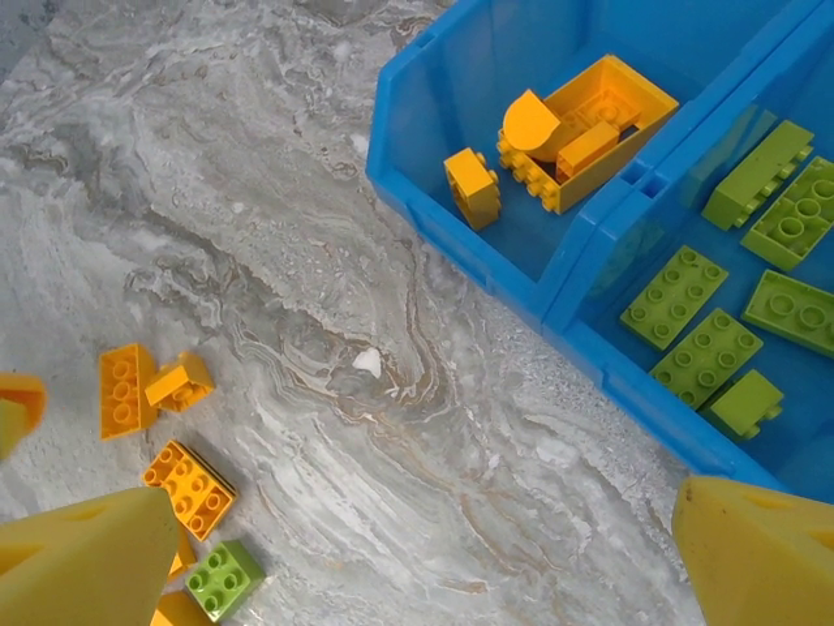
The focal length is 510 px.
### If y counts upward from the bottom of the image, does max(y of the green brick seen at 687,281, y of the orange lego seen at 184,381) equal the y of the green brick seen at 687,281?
Yes

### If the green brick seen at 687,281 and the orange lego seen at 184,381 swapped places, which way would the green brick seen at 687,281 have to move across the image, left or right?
Left

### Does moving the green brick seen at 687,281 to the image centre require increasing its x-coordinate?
No

